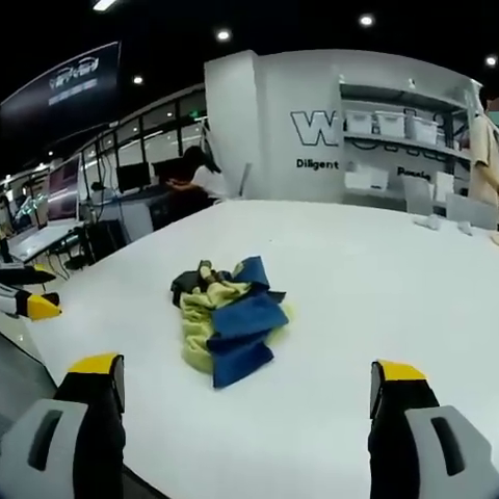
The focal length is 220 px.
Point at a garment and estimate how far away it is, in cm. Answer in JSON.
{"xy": [214, 184], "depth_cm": 217.8}
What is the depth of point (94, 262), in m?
0.796
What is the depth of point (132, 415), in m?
0.182
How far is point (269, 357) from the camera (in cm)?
25.9
